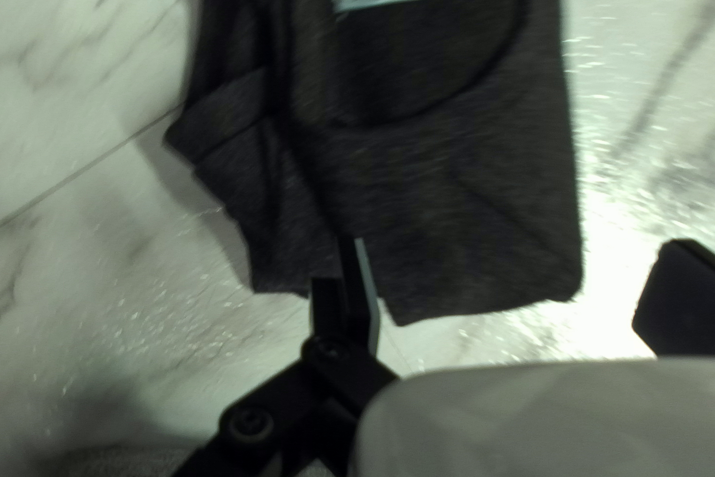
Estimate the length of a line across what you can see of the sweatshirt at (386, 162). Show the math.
Physical size ~ 18.4 cm
Edges: (187, 162), (574, 162)
Size in the image = 574 - 187 = 387 px
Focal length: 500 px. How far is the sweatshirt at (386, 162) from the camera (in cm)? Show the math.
Distance = focal length * physical size / size in the image = 500 * 18.4 / 387 = 23.8 cm
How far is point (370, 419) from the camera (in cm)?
8.0
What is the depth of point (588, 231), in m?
0.294
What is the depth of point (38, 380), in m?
0.290
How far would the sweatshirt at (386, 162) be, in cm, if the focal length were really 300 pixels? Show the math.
Distance = focal length * physical size / size in the image = 300 * 18.4 / 387 = 14.3 cm
